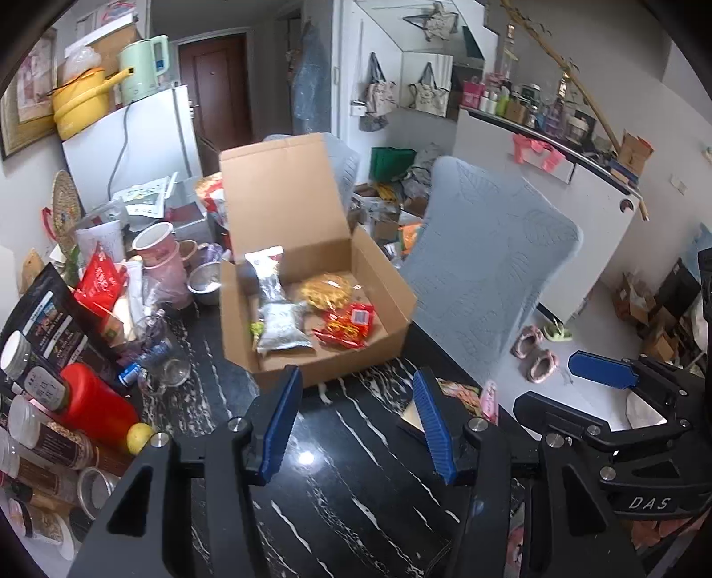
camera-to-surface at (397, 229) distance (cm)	164.0
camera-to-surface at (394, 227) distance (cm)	164.7
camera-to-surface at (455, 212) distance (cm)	66.9
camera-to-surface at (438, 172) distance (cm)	65.1
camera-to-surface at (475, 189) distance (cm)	62.3
